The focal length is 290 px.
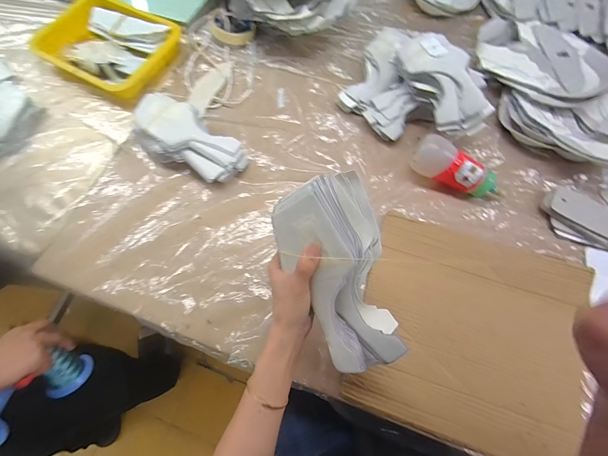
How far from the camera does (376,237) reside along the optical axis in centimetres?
32.1

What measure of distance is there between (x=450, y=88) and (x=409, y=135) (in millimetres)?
98

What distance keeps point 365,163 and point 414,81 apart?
0.533 feet

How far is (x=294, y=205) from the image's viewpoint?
0.960 feet

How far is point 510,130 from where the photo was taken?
0.539 m

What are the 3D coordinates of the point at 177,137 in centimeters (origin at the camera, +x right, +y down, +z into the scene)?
(-20.7, -14.9, 48.2)

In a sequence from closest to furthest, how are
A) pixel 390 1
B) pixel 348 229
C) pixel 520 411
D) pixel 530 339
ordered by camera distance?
1. pixel 348 229
2. pixel 520 411
3. pixel 530 339
4. pixel 390 1

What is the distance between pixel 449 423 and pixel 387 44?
2.091 ft

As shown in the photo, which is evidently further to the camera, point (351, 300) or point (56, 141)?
point (56, 141)

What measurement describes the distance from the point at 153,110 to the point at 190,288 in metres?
0.302

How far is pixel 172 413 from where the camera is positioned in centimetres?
102.3

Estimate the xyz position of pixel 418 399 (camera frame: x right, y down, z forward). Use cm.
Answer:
(15.2, 22.7, 38.8)

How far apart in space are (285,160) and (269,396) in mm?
370

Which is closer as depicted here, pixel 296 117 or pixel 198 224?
pixel 198 224

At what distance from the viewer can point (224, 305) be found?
1.417ft

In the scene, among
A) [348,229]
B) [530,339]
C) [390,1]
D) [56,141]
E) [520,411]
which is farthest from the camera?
[390,1]

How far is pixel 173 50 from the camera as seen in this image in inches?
23.27

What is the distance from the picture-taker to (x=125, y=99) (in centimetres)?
56.9

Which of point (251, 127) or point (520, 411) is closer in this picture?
point (520, 411)

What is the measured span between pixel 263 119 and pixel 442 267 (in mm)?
408

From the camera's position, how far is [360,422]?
401 millimetres

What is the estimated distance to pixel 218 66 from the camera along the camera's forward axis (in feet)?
1.945

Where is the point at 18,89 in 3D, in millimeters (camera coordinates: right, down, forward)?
(-533, -258, 547)
